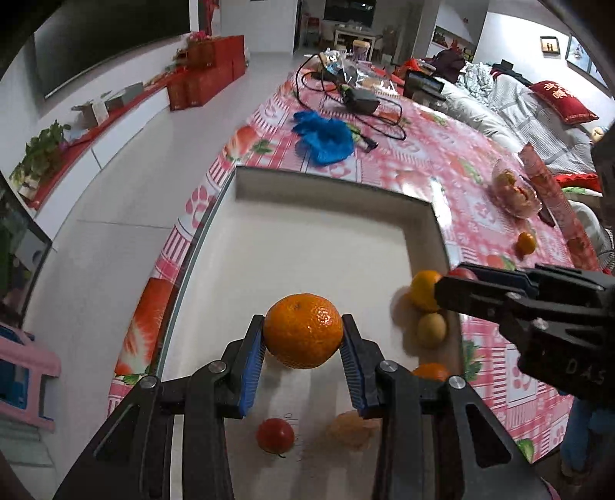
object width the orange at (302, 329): 36 mm.
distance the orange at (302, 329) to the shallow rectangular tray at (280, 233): 134 mm.
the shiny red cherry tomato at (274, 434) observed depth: 112 mm.
